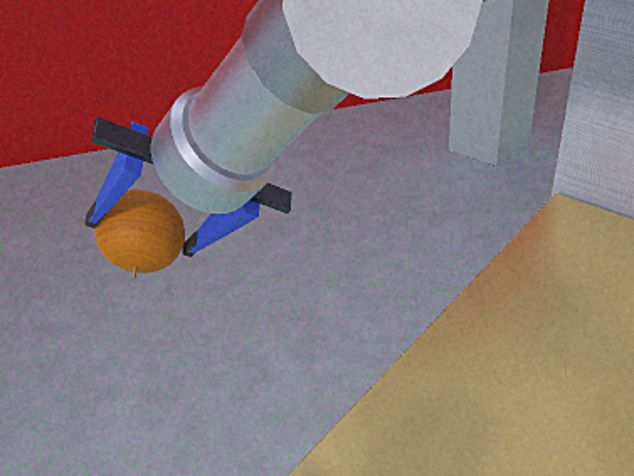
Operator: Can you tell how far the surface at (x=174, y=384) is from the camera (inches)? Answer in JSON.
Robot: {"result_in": 64.7}
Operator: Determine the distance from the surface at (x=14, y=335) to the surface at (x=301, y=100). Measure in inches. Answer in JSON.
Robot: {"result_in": 66.4}
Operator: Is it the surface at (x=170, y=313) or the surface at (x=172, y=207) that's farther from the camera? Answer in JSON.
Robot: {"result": "surface at (x=170, y=313)"}
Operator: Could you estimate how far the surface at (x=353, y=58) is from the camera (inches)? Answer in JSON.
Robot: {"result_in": 12.1}
